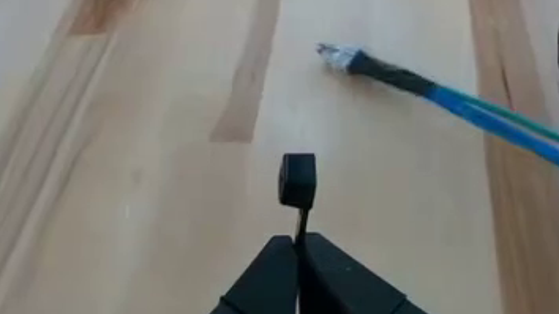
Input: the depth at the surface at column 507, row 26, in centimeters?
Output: 23.0 centimeters.
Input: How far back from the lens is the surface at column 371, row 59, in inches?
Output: Depth: 9.2 inches.
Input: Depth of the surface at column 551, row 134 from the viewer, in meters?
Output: About 0.195 meters from the camera.
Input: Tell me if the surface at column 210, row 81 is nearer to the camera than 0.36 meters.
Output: yes
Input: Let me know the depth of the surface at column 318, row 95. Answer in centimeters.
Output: Close to 23.1 centimeters.
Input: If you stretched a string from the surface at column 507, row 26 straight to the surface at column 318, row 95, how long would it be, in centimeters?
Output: Best guess: 8.8 centimeters.
